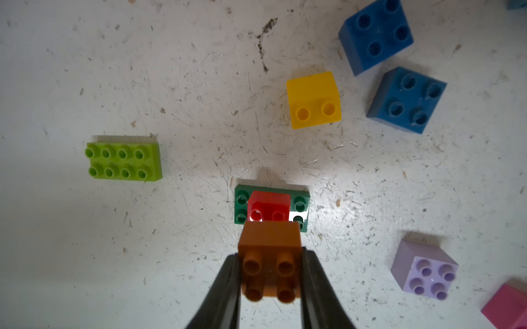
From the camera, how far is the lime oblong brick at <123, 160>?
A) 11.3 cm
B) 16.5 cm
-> B)
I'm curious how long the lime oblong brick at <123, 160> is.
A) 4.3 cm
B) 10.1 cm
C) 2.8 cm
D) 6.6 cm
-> D)
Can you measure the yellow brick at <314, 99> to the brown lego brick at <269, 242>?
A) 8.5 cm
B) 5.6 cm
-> A)
